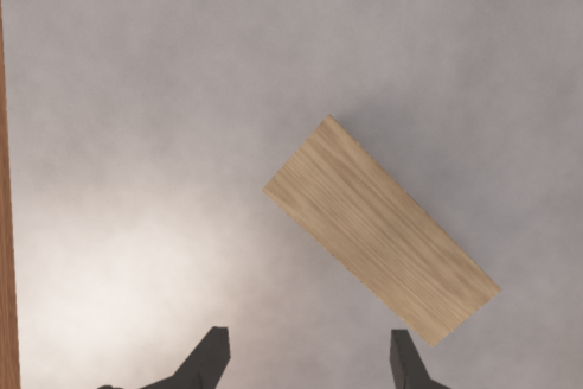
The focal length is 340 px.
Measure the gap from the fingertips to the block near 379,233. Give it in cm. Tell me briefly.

Approximately 5.9cm.

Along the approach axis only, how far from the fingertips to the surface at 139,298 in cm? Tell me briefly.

About 7.9cm along the axis.

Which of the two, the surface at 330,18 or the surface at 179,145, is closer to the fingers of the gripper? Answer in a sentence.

That's the surface at 179,145.

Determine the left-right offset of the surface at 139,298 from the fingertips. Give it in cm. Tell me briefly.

Close to 11.4cm to the left.

